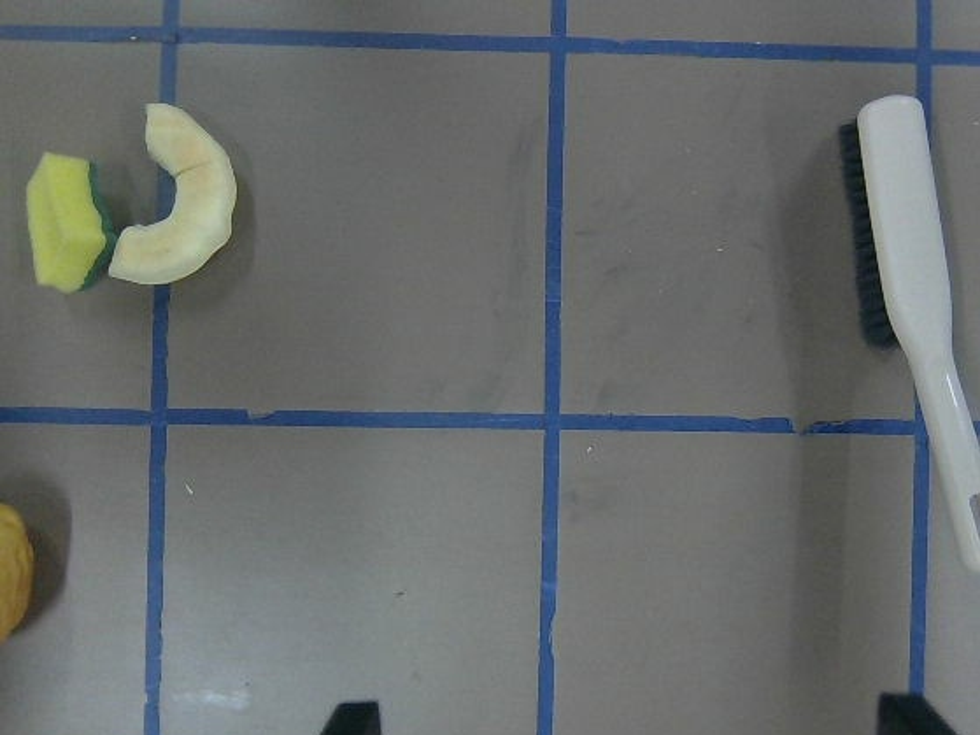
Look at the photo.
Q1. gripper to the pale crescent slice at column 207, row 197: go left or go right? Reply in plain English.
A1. The pale crescent slice at column 207, row 197? left.

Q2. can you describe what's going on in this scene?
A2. it's a view down onto a gray surface divided into squares by blue lines. a yellow and green sponge-like piece and a pale curved slice sit at the upper left, a white-handled brush with dark bristles is on the right, and a yellow-orange object is cut off at the left edge. two dark tips, probably the gripper's, poke in at the bottom.

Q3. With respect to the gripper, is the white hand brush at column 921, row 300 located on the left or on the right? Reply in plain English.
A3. right

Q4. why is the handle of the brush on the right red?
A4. it's not red, it's white

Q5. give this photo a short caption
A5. a few small items sit around the edges of a gray surface marked with a blue grid.

